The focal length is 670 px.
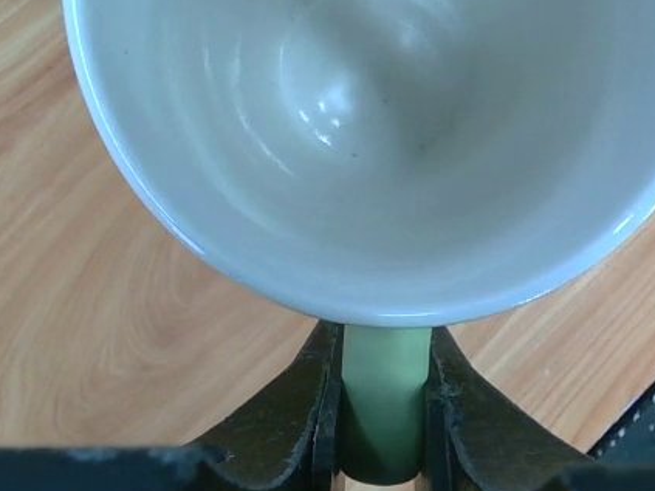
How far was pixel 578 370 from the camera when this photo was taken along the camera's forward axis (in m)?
0.279

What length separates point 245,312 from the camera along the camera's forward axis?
0.275m

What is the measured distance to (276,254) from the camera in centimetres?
8.8

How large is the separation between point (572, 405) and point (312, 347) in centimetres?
20.0

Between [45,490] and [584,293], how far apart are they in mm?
274

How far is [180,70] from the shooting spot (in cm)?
10.1

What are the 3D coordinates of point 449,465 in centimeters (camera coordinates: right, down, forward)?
(1.3, 2.4, 7.2)

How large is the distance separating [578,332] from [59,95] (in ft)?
0.762

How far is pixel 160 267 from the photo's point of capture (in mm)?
273

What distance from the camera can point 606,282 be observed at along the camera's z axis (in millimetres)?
278

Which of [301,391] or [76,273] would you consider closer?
[301,391]

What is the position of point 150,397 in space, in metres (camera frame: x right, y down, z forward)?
(-0.070, 0.061, 0.274)

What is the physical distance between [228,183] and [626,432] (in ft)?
0.810

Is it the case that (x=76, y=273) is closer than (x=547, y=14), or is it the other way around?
(x=547, y=14)

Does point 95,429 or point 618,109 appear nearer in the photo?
point 618,109

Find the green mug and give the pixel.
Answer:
(403, 85)

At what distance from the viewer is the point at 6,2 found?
269 millimetres

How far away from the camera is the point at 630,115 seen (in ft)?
0.287
